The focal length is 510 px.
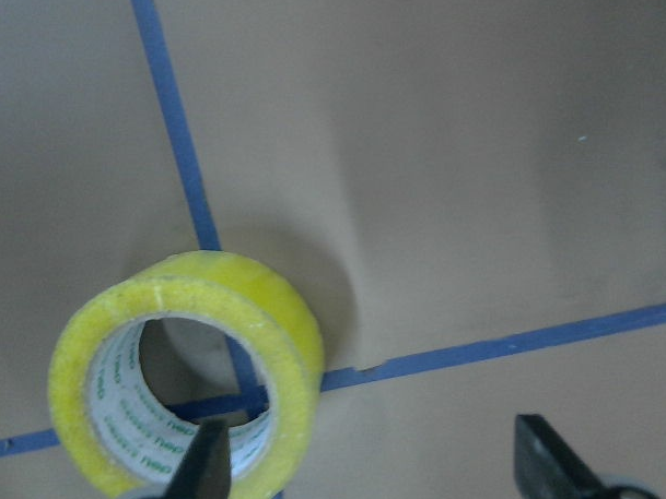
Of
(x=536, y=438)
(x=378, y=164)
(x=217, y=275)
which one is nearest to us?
(x=536, y=438)

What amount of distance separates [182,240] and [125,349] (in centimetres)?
5.7

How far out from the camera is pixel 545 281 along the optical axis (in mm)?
236

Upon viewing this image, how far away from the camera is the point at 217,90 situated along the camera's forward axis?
0.743 ft

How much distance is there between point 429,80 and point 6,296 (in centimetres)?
23.2

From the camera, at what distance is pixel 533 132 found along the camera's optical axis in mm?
222

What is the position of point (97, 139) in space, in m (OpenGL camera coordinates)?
(-0.109, 0.051, -0.235)

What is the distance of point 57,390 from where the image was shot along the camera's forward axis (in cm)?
21.3

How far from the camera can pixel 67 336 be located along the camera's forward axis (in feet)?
0.678

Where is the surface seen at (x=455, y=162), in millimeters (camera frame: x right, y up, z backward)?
(54, 39, -227)

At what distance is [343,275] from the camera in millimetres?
242

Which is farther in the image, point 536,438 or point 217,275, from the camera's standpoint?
point 217,275

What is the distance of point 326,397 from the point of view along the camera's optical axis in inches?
10.09

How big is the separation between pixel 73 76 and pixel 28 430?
188 millimetres

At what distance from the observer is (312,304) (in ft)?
0.807

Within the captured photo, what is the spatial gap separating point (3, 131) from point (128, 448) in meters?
0.158

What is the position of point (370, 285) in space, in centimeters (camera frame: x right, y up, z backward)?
(1.8, -1.7, -24.2)

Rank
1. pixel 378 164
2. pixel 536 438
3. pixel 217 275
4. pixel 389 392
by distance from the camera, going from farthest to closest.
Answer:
pixel 389 392, pixel 378 164, pixel 217 275, pixel 536 438

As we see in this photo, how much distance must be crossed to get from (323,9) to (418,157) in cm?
7.5

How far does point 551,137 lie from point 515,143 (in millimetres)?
15

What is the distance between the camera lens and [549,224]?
23.0 cm

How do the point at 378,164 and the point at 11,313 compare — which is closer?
the point at 378,164

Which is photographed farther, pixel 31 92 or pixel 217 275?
pixel 31 92
